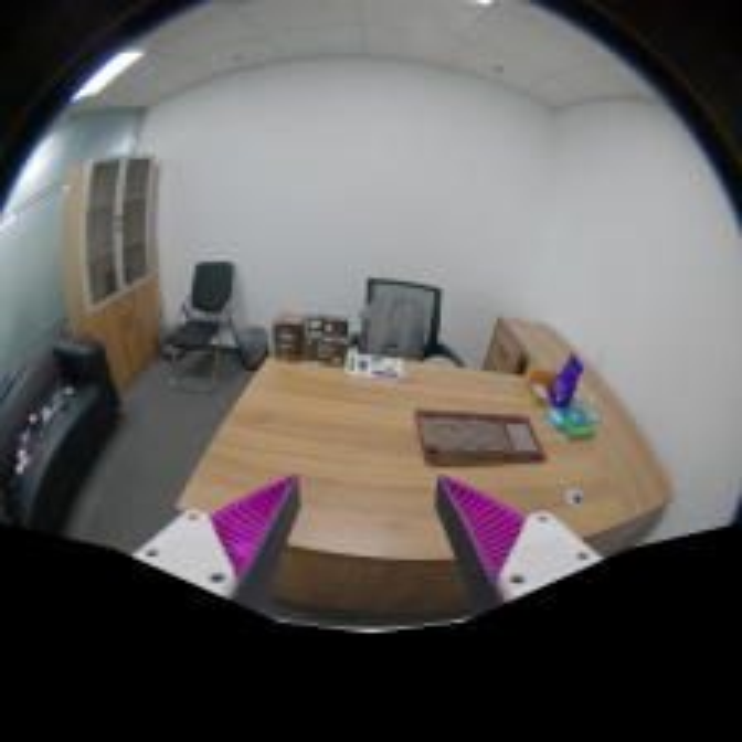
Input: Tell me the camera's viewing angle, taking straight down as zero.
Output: 58°
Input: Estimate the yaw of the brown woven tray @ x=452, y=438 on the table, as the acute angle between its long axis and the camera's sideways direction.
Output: 0°
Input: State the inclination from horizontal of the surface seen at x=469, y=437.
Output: 1°
